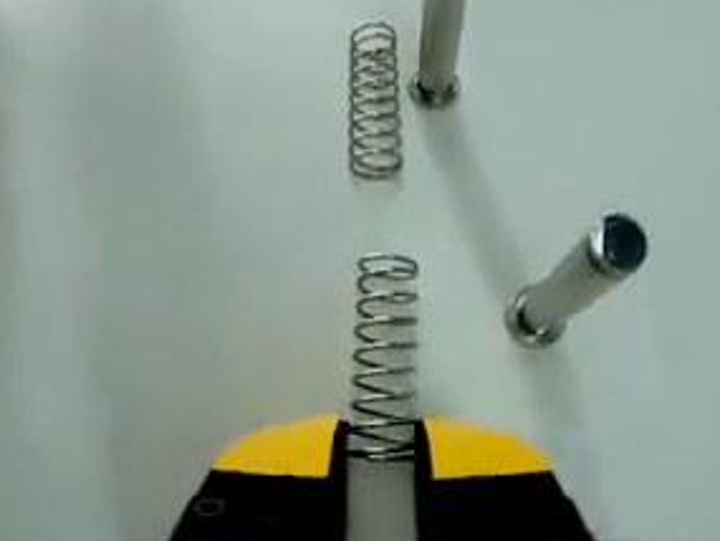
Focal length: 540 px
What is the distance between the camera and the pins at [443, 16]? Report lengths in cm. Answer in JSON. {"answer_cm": 12.7}
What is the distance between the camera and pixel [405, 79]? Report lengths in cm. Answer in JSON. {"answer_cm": 16.6}
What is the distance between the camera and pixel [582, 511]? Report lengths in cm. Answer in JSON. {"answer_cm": 12.4}
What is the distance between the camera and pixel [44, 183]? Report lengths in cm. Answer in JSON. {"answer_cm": 15.8}
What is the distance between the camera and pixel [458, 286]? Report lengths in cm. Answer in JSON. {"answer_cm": 14.5}
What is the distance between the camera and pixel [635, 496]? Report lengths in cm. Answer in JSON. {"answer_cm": 12.3}
